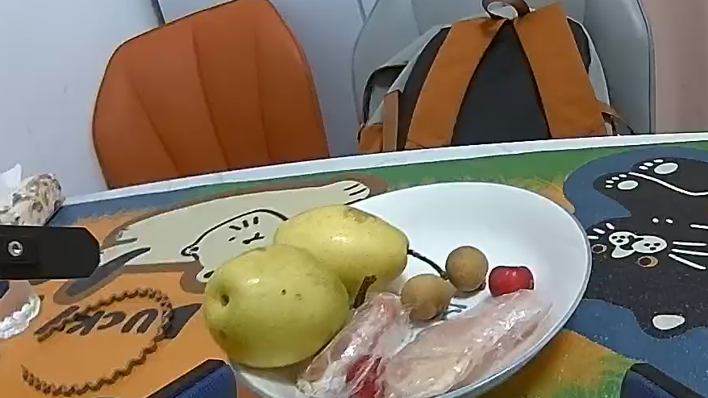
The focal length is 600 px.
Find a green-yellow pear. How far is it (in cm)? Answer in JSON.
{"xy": [271, 306], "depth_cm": 27.7}
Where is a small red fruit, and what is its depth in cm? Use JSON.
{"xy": [509, 276], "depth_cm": 32.7}
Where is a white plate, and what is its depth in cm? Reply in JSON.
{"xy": [518, 225], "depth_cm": 37.1}
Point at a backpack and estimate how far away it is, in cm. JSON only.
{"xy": [495, 76], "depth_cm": 78.5}
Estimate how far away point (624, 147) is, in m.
0.50
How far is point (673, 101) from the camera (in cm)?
150.9
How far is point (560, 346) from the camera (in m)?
0.31
